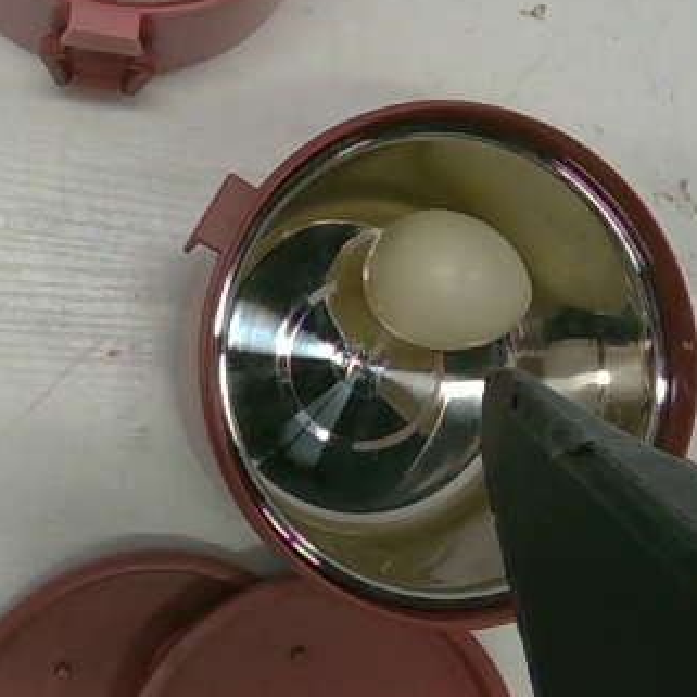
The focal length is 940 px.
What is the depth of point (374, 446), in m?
0.336
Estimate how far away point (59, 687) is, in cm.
31.4
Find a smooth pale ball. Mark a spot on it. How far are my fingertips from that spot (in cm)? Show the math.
Where the fingertips would meet: at (218, 381), depth ≈ 14.9 cm
Smooth pale ball: at (444, 272), depth ≈ 31.0 cm
Forward = object depth - fingertip depth = 31.0 - 14.9 = 16.1 cm
Right of the fingertips ≈ 6.9 cm
Down from the fingertips ≈ -1.7 cm
Straight-line distance = √(forward² + right² + down²) = √(16.1² + 6.9² + (-1.7)²) = 17.6 cm
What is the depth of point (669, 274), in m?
0.270
